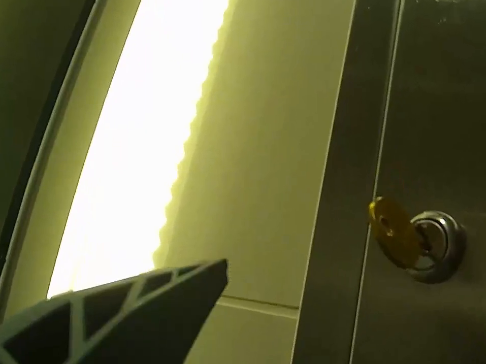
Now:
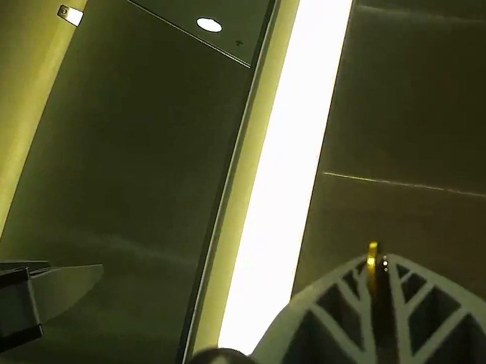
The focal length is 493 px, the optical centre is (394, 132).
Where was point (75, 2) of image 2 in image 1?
out of view
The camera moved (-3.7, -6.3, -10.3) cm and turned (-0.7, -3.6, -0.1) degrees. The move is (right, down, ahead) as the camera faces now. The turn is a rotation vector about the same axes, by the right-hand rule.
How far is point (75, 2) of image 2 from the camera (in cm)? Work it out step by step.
Match in image 1: out of view, so can't triangulate
Estimated depth ~ 92.8 cm
